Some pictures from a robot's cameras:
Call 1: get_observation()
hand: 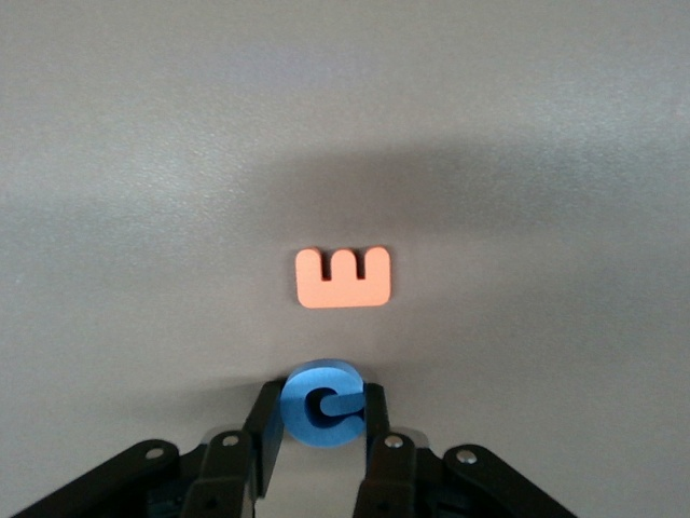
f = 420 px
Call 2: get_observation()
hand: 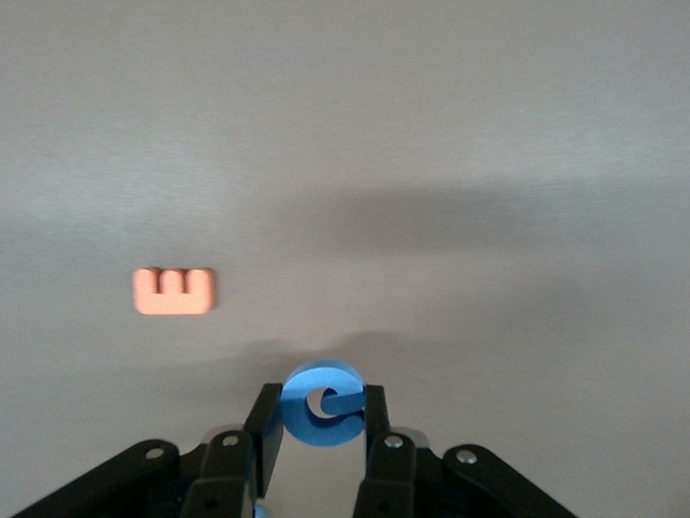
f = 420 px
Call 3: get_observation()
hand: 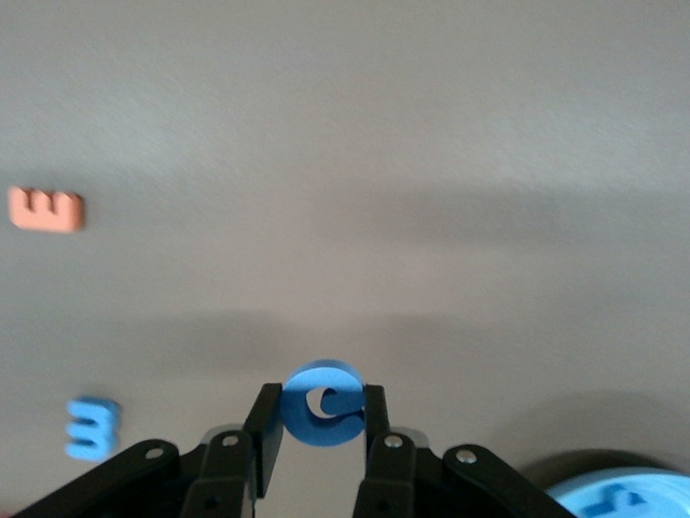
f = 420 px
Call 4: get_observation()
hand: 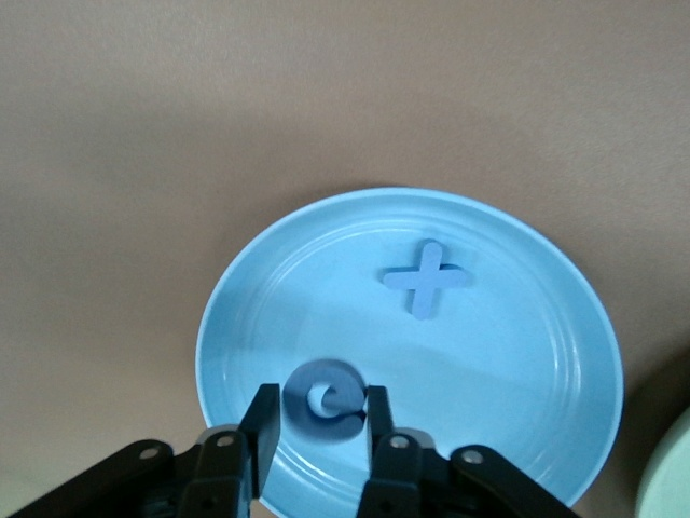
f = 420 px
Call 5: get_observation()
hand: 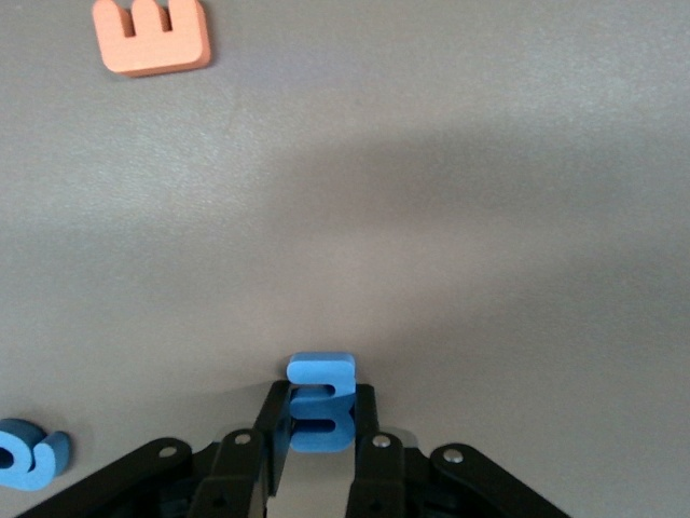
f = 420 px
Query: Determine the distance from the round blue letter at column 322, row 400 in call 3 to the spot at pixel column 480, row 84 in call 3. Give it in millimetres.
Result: Approximately 176 millimetres.
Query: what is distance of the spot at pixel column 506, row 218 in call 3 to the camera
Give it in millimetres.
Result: The spot at pixel column 506, row 218 in call 3 sits about 232 millimetres away.
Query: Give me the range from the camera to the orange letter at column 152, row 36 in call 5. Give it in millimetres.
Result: It's 125 millimetres away.
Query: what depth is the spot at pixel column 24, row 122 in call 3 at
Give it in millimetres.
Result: Somewhere near 216 millimetres.
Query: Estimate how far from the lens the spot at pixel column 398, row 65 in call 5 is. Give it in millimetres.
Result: Its depth is about 133 millimetres.
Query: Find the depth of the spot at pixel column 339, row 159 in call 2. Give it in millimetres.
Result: The depth is 187 millimetres.
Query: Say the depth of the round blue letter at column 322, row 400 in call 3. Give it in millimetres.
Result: Around 148 millimetres.
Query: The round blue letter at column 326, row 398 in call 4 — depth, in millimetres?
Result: Estimated at 143 millimetres.
